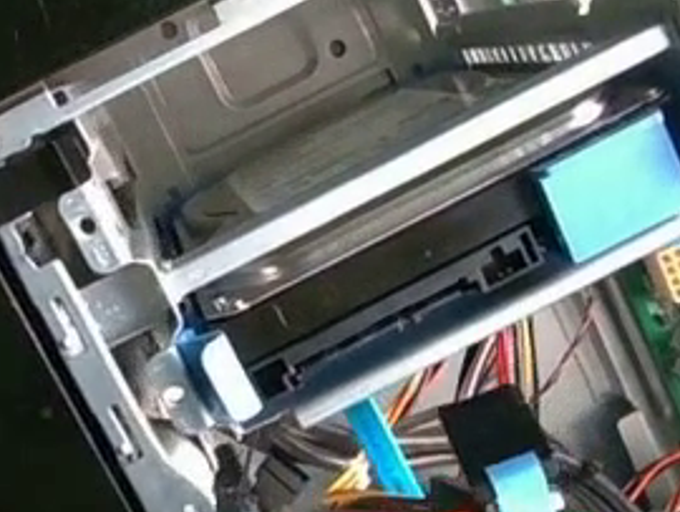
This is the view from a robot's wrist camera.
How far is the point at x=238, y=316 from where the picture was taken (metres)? 0.198
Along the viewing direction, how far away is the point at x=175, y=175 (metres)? 0.343
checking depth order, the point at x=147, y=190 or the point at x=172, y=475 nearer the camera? point at x=172, y=475
